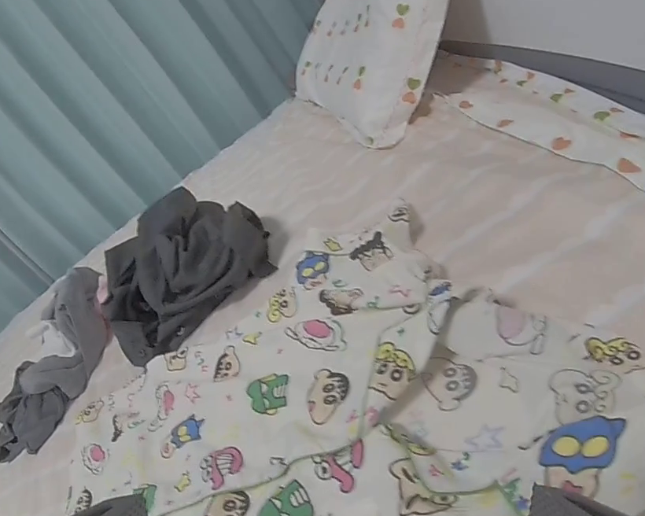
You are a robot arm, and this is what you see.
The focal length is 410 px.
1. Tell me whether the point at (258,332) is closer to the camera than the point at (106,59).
yes
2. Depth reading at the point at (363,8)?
74.4 cm
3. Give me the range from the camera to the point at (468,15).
68.3 cm
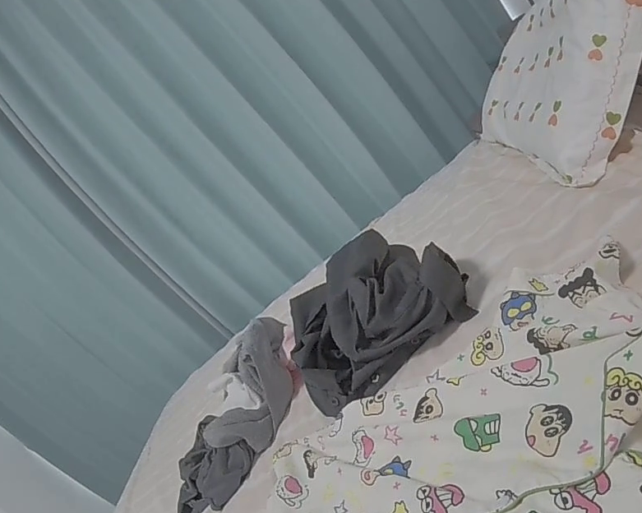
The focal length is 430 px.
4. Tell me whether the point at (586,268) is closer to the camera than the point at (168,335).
yes
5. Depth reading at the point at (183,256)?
183.4 cm
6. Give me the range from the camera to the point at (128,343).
198.8 cm
